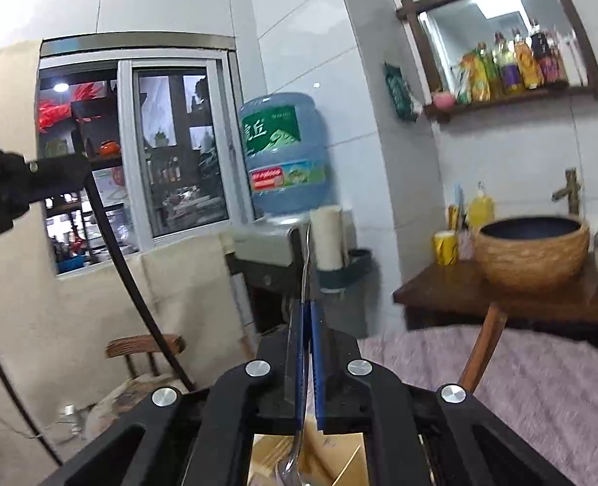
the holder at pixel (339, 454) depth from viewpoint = 21.8 centimeters.
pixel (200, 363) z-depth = 97.7 centimeters.
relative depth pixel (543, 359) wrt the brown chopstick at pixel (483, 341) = 20.5 centimeters.
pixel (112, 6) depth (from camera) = 69.2 centimeters.
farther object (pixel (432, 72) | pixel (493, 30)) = Pixel (432, 72).
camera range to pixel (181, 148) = 101.7 centimeters.
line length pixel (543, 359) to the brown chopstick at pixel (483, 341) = 39.2 centimeters.
